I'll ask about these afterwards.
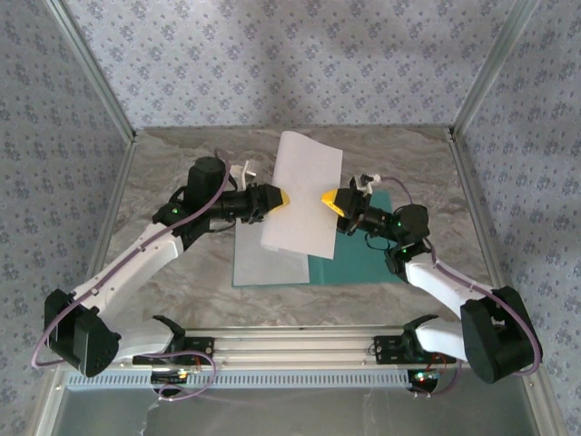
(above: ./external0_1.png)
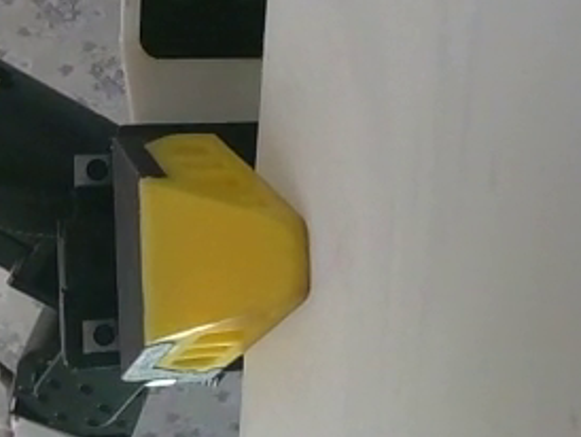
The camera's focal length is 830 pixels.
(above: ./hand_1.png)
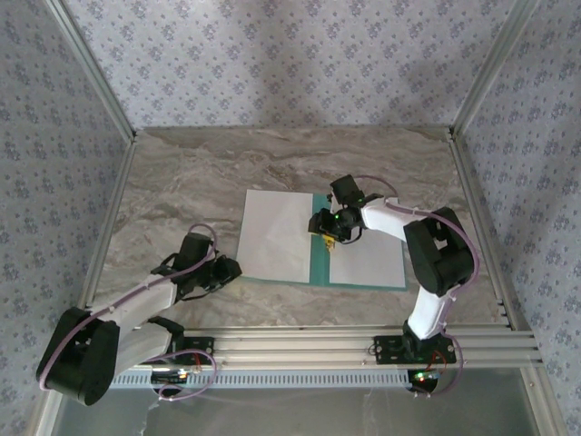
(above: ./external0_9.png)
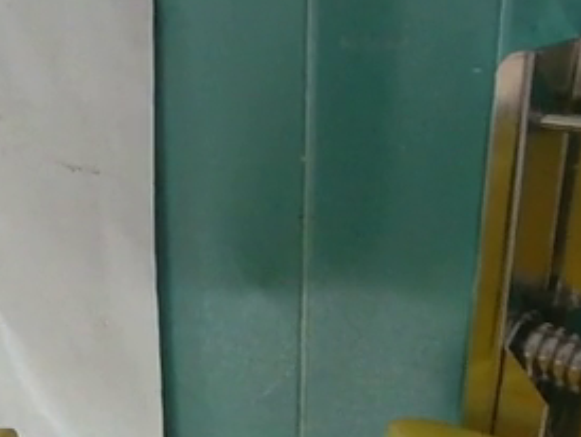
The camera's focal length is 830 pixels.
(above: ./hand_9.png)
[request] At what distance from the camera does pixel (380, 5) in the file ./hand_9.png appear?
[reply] Depth: 0.088 metres.
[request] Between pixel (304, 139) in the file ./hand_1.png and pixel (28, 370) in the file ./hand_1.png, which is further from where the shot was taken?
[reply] Pixel (28, 370) in the file ./hand_1.png is deeper.
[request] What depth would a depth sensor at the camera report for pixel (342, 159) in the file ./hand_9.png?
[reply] Maybe 0.096 metres.
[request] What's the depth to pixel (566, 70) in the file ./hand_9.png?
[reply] Depth: 0.081 metres.
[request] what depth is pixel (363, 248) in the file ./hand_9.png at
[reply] About 0.099 metres from the camera.
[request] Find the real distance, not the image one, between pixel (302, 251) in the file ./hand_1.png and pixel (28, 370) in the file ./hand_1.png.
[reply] That's roughly 0.222 metres.
